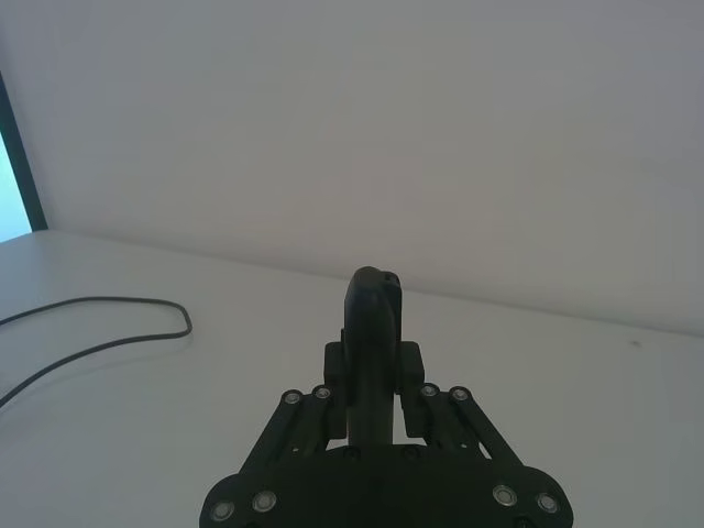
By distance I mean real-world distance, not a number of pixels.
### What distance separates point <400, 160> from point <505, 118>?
approx. 0.128 m

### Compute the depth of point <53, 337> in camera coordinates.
approx. 0.462 m

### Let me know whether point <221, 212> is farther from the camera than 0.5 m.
yes

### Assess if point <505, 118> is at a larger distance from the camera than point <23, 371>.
yes

